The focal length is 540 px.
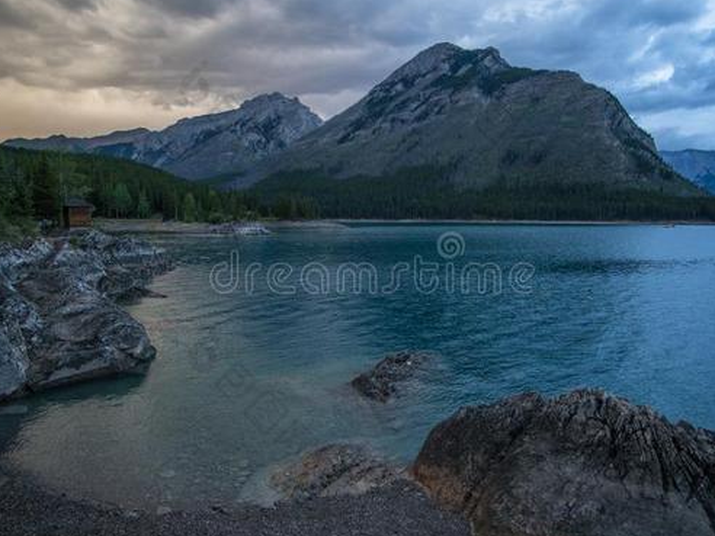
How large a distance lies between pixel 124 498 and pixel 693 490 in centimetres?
1941

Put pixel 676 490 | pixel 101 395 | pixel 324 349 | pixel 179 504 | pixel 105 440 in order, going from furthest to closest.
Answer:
pixel 324 349
pixel 101 395
pixel 105 440
pixel 179 504
pixel 676 490

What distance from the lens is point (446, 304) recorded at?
61.1 meters

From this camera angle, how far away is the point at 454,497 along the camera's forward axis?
1886 centimetres

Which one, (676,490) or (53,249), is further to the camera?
(53,249)

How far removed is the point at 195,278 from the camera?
78.3 meters

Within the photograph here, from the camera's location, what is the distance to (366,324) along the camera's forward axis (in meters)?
50.6

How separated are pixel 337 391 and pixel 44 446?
48.9 ft

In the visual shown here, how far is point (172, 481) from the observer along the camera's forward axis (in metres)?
21.5

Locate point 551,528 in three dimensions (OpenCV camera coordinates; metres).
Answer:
(5.81, 7.78, 16.01)

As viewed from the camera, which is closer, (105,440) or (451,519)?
(451,519)

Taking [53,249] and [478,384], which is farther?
[53,249]

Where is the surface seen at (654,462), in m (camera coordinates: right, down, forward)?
(9.56, 6.26, 17.07)

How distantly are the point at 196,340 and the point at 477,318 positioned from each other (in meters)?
26.6

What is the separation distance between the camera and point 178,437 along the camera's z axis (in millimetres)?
25719

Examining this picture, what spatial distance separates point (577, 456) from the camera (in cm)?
1786

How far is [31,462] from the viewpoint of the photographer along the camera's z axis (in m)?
23.3

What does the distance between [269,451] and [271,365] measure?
1347cm

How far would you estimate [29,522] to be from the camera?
1728cm

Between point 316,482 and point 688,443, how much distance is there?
43.5ft

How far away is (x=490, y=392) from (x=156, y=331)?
2908 cm

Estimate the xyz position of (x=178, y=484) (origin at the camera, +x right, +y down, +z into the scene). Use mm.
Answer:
(-6994, 8460, 21337)

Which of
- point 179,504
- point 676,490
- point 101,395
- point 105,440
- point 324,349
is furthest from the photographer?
point 324,349
